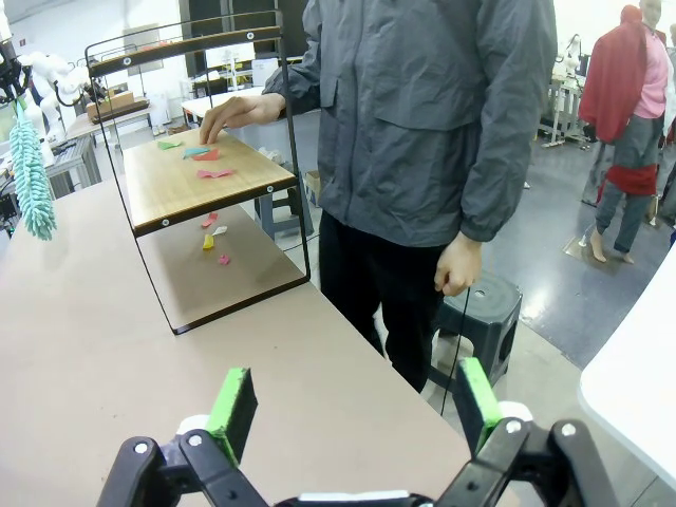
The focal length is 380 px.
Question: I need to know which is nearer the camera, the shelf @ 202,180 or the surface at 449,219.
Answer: shelf @ 202,180

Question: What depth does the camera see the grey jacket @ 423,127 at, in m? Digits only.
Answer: 0.522

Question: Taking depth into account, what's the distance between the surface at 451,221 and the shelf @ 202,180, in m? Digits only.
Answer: 0.394

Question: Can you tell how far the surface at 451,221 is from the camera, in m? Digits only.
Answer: 0.611

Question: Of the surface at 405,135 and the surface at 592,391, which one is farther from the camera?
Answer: surface at 405,135

